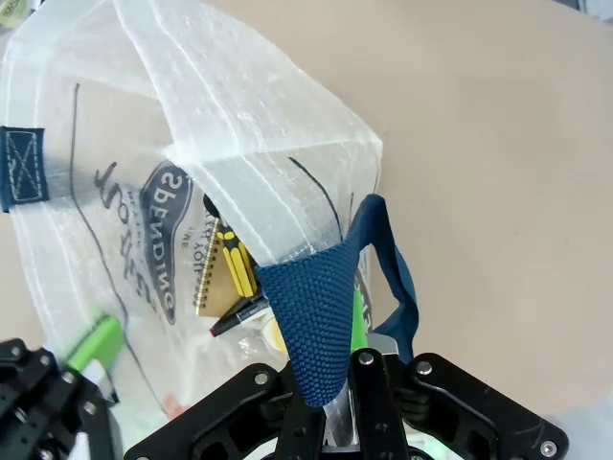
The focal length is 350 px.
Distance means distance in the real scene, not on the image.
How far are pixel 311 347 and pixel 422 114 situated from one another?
327 millimetres

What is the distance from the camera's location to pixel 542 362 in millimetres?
404

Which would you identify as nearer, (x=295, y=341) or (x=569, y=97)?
(x=295, y=341)

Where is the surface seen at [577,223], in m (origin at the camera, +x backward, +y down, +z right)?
(-0.358, -0.018, 0.351)

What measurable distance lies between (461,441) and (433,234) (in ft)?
1.03

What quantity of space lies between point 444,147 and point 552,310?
0.893 feet

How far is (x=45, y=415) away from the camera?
95 millimetres

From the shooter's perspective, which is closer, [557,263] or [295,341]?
[295,341]

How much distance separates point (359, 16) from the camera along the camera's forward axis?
1.058 feet

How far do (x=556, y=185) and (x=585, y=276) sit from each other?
0.14 meters

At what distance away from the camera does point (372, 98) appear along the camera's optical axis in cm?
34.3

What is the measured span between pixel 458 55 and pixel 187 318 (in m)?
0.40

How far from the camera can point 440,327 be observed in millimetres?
396

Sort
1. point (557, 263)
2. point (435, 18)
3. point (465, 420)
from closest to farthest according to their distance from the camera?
point (465, 420)
point (435, 18)
point (557, 263)

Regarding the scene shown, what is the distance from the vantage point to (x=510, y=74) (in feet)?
1.07

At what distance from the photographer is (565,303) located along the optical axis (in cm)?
38.3

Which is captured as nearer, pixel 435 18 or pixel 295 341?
pixel 295 341

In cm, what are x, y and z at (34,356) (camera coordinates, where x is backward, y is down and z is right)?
(-11.6, 5.4, -12.2)

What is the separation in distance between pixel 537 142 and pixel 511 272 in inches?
6.36

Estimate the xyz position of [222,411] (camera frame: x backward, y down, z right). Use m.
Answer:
(-0.083, 0.046, -0.022)

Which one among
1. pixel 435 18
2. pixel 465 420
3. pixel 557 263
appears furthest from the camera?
pixel 557 263

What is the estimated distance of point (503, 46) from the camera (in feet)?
1.04

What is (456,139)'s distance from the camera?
0.35 m
